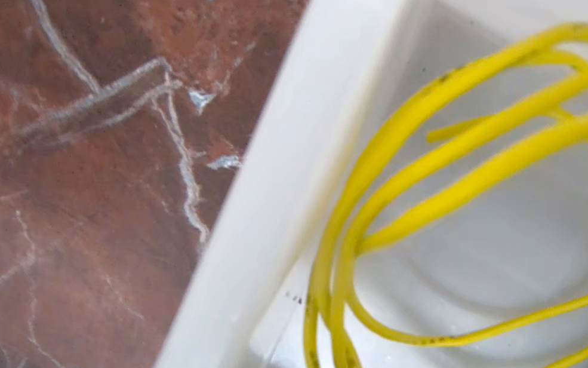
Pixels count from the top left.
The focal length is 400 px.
The white bin at 276,228 is how far from the camera? Round it. Tell me briefly.

Looks like 5 cm.

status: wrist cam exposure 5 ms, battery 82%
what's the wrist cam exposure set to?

The wrist cam exposure is 5 ms.

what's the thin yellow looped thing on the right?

It looks like a coiled yellow cable or wire.

Length of the straight line joining the surface at 74,186 and the surface at 483,273? Round it. Tell me briefly.

That's roughly 14 cm.

What is the true 3D distance from the white bin at 276,228 to the surface at 15,28? Round it. Tell me briefly.

It comes to 14 cm.

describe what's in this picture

A coil of yellow cable sits in a white container on a reddish-brown, marble-look surface with pale veins.

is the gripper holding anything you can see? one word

No

